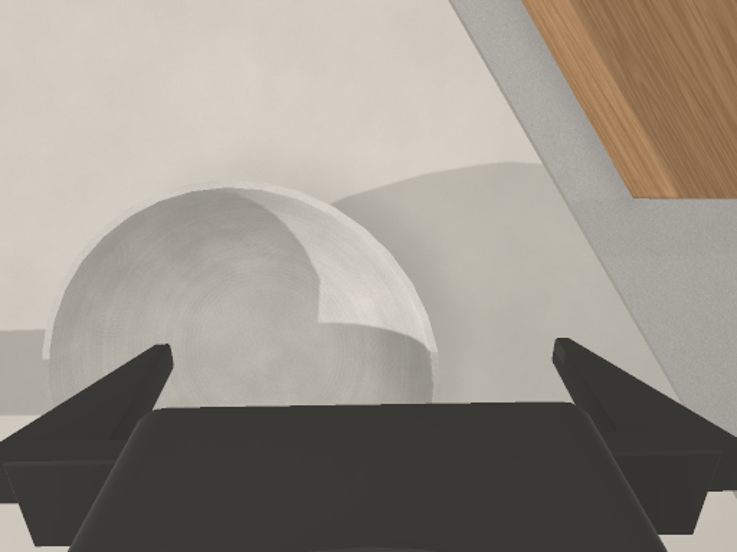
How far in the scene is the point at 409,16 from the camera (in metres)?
0.252

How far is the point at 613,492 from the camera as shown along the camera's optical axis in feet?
0.229

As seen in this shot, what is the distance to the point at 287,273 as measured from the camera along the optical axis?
0.268 metres

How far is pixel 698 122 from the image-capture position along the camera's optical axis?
78.3 cm

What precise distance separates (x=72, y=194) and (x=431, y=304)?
18.6 centimetres

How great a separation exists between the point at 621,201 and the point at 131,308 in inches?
44.28

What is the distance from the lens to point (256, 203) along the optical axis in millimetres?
235

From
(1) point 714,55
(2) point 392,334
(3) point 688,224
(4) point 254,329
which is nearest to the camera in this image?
(2) point 392,334

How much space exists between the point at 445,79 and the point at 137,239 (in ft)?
0.512

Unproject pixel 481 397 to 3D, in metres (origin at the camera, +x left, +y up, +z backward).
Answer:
(-0.057, -0.061, -0.276)

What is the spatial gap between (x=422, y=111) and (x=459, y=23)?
4.2 centimetres

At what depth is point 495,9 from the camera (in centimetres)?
112.4

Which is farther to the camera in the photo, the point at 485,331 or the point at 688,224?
the point at 688,224

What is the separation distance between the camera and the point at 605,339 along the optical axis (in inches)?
10.57

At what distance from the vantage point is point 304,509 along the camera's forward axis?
67mm

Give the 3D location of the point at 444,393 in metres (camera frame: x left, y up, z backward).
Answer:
(-0.038, -0.059, -0.277)

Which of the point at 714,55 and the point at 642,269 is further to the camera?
the point at 642,269

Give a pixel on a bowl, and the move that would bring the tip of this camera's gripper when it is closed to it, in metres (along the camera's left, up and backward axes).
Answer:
[242,304], offset (0.061, 0.006, -0.130)
